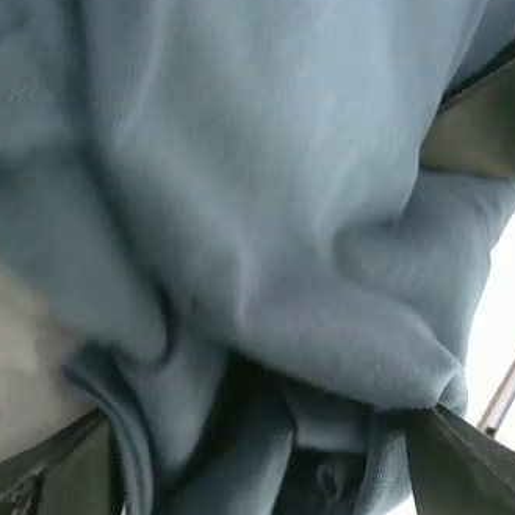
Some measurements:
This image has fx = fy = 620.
finger-to-cloth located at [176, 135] gap:
68 millimeters.
